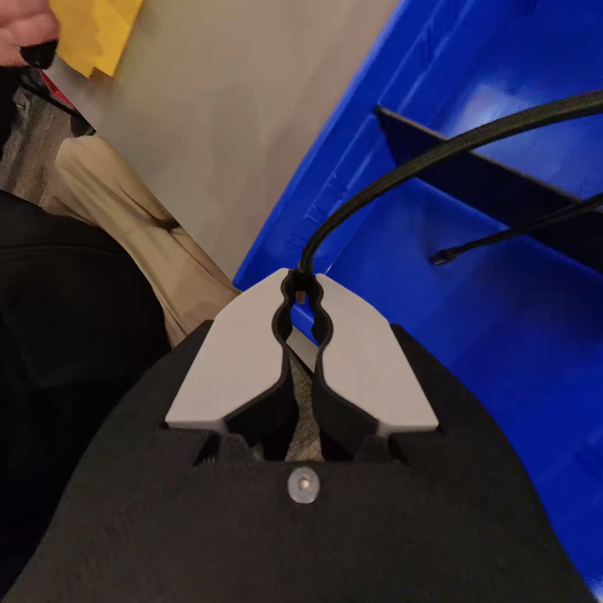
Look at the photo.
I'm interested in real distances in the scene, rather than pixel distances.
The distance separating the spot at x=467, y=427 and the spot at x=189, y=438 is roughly 6.3 cm.
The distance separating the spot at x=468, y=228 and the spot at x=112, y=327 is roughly 36.2 cm.
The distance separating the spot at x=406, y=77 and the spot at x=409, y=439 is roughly 20.0 cm.
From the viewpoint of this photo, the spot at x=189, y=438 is 6.1 cm away.
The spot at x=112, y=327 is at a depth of 30.6 cm.
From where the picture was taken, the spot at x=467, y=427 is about 6.3 cm away.
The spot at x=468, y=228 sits 20.5 cm from the camera.
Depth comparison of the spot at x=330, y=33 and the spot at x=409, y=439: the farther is the spot at x=330, y=33.
